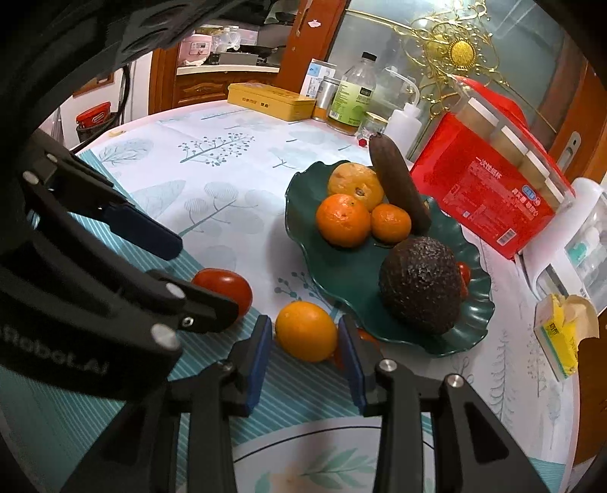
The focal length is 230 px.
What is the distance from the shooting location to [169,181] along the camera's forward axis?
194 millimetres

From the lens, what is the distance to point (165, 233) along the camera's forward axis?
122 millimetres

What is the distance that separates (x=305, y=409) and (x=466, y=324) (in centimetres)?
14.9

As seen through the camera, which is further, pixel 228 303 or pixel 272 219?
pixel 272 219

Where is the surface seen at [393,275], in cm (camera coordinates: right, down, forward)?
(5.6, 0.9, 13.9)

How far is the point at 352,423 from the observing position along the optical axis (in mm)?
109

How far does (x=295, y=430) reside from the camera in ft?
0.328

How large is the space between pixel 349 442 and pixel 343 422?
1.4 cm

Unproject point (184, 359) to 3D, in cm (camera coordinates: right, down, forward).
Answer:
(-6.6, 5.4, 10.7)

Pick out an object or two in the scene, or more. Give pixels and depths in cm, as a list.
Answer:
- small orange (305, 330): 11.1 cm

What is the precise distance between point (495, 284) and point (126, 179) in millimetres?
486

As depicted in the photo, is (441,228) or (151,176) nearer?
(151,176)

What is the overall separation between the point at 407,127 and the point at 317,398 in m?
0.441

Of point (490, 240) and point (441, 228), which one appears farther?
point (490, 240)

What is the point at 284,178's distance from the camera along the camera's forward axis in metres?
0.247

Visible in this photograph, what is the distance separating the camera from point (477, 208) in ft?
0.971

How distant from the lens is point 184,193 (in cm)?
18.9

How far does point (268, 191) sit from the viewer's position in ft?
0.729
